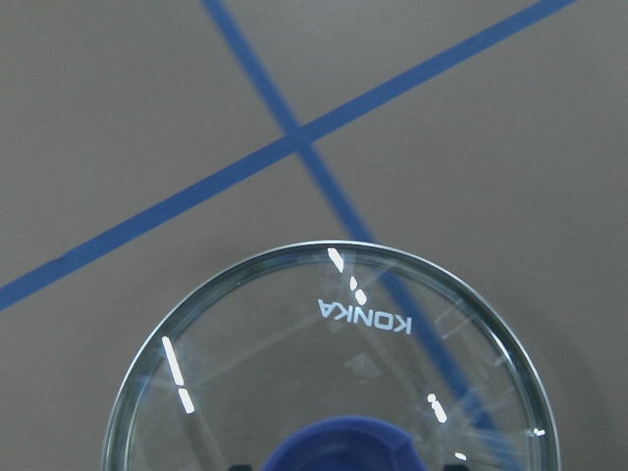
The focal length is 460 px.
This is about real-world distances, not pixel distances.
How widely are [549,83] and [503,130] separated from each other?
4.1cm

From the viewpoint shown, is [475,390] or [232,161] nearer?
[475,390]

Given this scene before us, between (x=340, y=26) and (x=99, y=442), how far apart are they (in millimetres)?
246

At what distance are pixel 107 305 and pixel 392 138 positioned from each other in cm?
16.8

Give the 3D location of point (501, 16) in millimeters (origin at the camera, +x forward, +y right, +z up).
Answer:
(261, 108, 127)

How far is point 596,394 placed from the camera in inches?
9.16

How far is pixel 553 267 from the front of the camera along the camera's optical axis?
0.791 feet

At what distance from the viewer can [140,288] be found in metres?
0.224

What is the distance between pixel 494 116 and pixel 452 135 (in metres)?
0.027

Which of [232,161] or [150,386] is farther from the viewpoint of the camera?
[232,161]

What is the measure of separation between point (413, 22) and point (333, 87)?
6.2 cm

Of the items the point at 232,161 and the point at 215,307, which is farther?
the point at 232,161

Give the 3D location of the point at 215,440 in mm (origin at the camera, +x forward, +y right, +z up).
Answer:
(202, -44, -90)

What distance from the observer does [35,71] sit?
23.7cm

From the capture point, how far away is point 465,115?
0.250m

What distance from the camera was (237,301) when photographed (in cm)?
21.0

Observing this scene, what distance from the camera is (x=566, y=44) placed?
0.262 meters

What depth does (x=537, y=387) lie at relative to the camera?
0.648 feet

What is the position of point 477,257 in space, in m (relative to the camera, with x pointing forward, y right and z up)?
(0.239, 0.086, -0.011)

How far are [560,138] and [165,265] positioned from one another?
0.223 m

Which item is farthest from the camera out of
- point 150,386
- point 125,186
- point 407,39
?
point 407,39

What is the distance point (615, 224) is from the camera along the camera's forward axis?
24.7 cm

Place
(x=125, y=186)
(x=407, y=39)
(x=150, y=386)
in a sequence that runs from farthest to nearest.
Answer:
(x=407, y=39), (x=125, y=186), (x=150, y=386)
